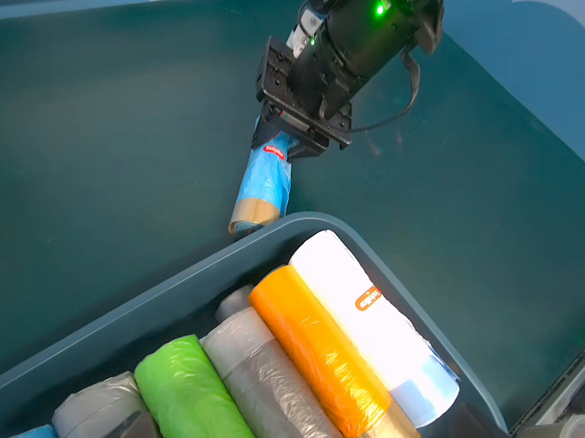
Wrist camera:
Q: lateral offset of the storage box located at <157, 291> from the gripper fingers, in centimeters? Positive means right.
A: -9.9
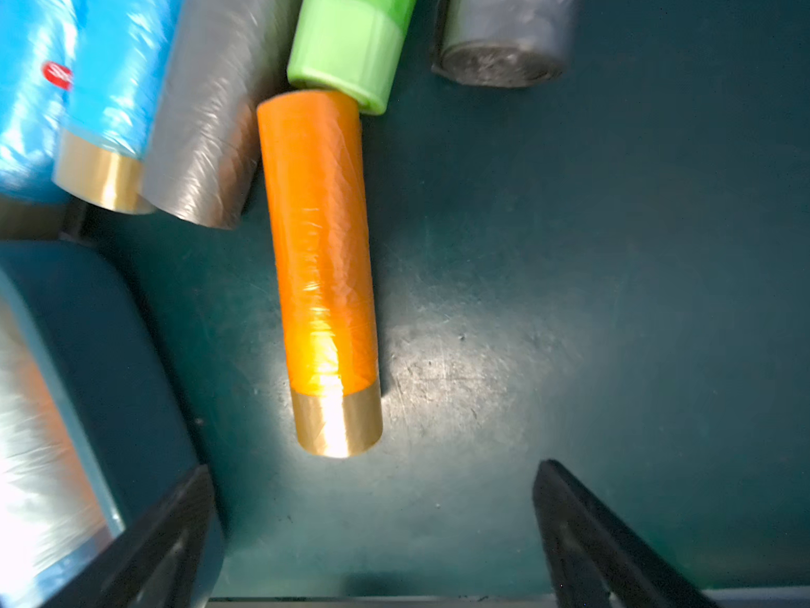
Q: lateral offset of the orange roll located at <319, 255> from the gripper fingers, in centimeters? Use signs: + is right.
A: -2.2
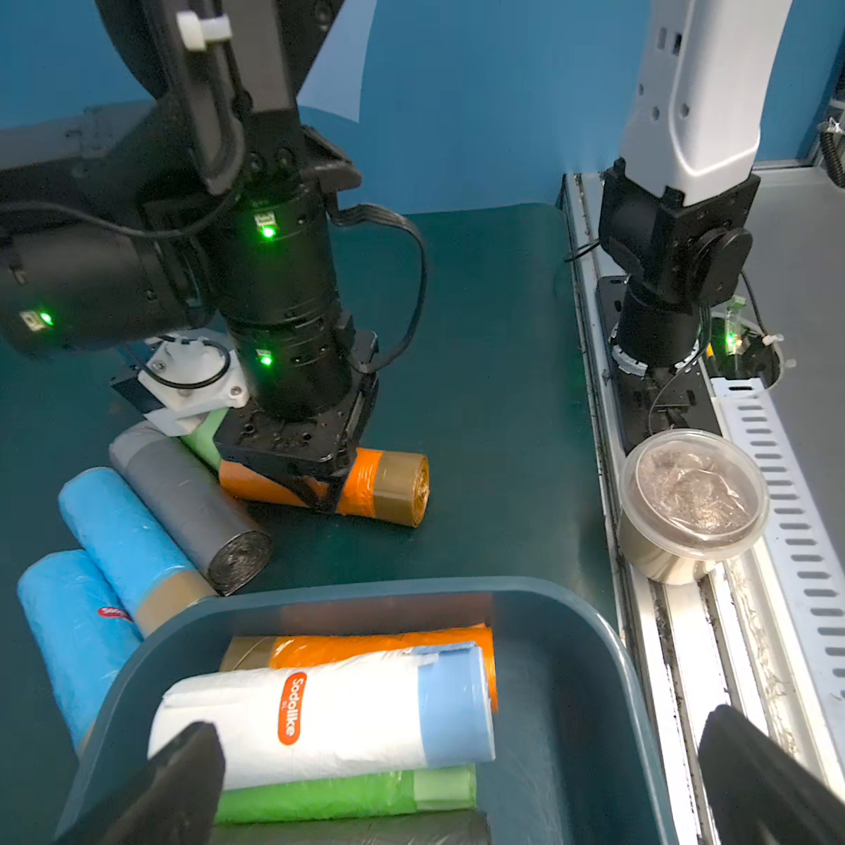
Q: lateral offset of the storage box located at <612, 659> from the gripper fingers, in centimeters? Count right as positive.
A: 7.2
